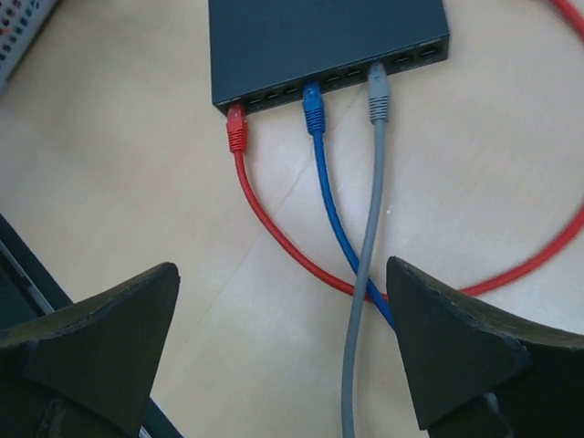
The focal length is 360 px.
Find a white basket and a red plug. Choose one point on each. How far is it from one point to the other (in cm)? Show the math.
White basket: pixel (23, 17), depth ~ 35.3 cm
Red plug: pixel (235, 116), depth ~ 25.8 cm
Offset across the image ~ 25.9 cm
Depth offset = 35.3 - 25.8 = 9.5 cm
Straight-line distance = sqrt(offset across the image**2 + depth offset**2) = sqrt(25.9**2 + 9.5**2) = 27.6 cm
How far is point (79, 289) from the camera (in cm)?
29.4
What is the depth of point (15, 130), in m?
0.365
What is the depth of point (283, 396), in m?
0.223
